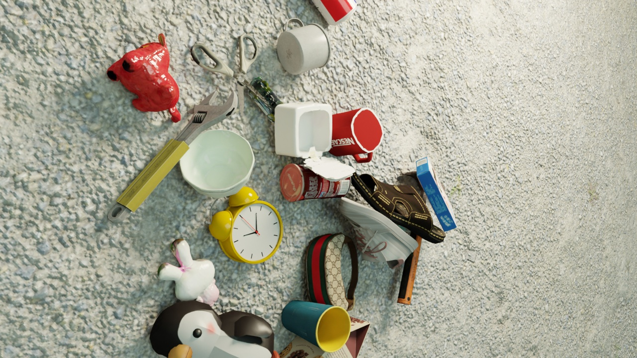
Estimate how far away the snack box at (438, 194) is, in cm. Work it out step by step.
Opposite edges: (418, 159), (453, 229)
Actual size parallel to the image plane ≈ 17.6 cm
Size in the image = sqrt((453 - 418)^2 + (229 - 159)^2) = 78 px
Focal length ≈ 460 px
Depth = focal length * actual size / size in the image = 460 * 17.6 / 78 = 103.8 cm
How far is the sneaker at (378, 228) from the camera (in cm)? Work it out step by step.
Opposite edges: (340, 198), (412, 251)
Actual size parallel to the image plane ≈ 18.2 cm
Size in the image = sqrt((412 - 340)^2 + (251 - 198)^2) = 89 px
Depth = focal length * actual size / size in the image = 460 * 18.2 / 89 = 94.1 cm
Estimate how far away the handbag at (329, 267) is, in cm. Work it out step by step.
Opposite edges: (331, 233), (331, 305)
Actual size parallel to the image plane ≈ 14.3 cm
Size in the image = 305 - 233 = 72 px
Depth = focal length * actual size / size in the image = 460 * 14.3 / 72 = 91.4 cm
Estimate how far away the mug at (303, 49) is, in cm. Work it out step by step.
Opposite edges: (296, 18), (296, 74)
Actual size parallel to the image plane ≈ 10.7 cm
Size in the image = 74 - 18 = 56 px
Depth = focal length * actual size / size in the image = 460 * 10.7 / 56 = 87.9 cm
